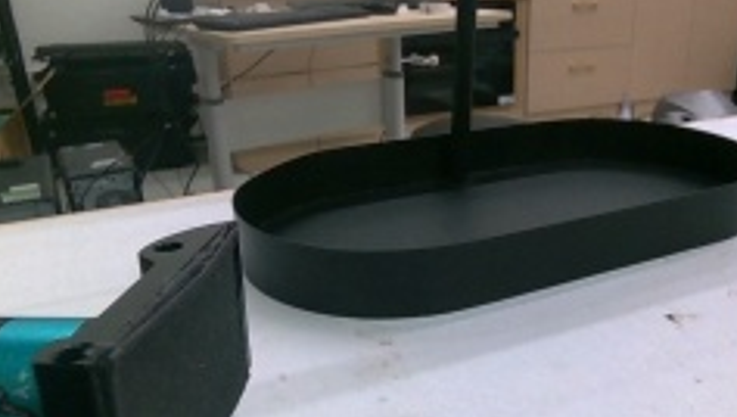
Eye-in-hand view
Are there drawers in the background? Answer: Yes, wooden ones with handles.
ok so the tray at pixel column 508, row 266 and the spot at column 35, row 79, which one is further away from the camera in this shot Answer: The spot at column 35, row 79.
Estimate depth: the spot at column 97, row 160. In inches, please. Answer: 67.9 in.
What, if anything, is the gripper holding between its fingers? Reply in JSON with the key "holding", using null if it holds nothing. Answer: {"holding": null}
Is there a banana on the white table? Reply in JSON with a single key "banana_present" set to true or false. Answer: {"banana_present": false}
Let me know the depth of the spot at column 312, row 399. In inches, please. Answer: 9.1 in.
